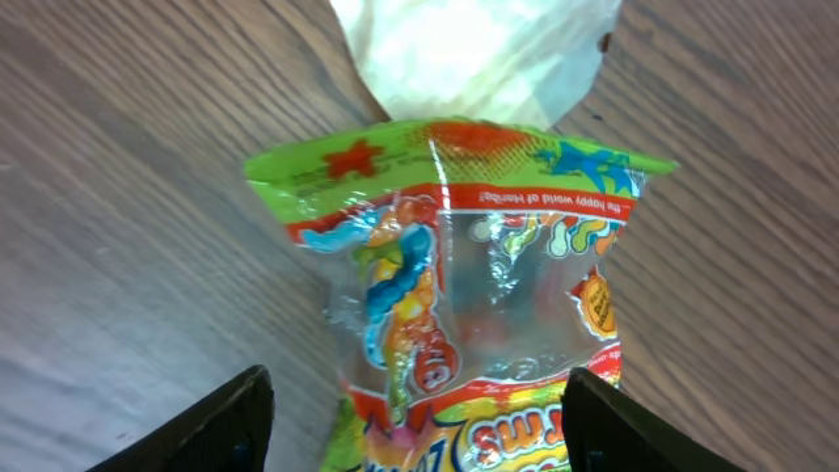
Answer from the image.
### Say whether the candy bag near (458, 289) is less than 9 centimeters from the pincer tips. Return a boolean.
True

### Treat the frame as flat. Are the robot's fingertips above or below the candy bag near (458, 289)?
Below

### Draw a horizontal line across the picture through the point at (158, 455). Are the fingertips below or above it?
Above

